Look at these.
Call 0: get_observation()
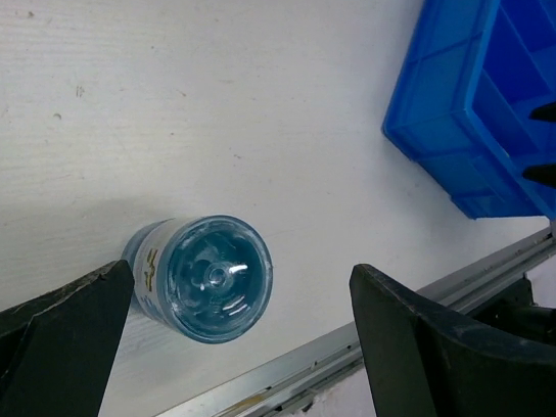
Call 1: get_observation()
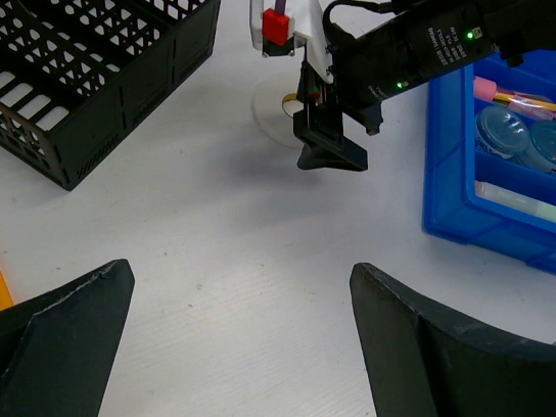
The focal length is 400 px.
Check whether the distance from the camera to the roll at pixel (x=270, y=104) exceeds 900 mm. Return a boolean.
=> False
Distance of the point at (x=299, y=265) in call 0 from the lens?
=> 321 mm
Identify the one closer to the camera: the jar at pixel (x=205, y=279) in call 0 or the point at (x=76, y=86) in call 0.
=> The jar at pixel (x=205, y=279) in call 0
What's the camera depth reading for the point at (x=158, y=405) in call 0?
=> 243 mm
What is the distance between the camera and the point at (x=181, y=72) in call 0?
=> 267 mm
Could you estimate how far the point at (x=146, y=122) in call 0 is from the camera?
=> 250 mm
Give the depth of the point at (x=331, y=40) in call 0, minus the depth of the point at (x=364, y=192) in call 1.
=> -117 mm
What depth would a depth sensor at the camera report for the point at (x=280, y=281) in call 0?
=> 309 mm
